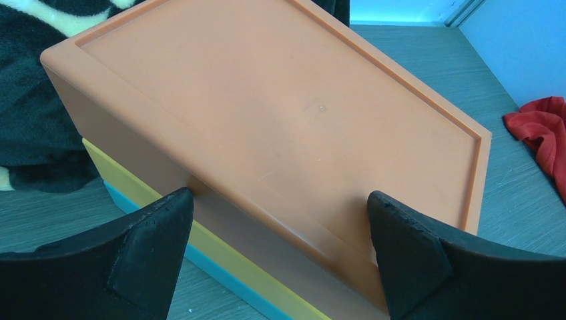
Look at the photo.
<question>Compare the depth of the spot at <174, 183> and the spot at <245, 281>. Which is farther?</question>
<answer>the spot at <245, 281></answer>
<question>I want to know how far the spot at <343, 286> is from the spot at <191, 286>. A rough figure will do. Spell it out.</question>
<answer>twenty-two centimetres</answer>
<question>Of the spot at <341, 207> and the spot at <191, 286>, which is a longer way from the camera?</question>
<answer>the spot at <191, 286></answer>
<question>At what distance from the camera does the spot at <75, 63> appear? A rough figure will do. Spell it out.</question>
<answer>fourteen centimetres</answer>
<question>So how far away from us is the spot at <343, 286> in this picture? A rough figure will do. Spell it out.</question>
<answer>thirteen centimetres</answer>
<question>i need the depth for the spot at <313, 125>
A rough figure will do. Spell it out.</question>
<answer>seventeen centimetres</answer>
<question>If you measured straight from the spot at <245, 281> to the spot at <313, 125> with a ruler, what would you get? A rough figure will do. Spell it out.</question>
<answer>fourteen centimetres</answer>
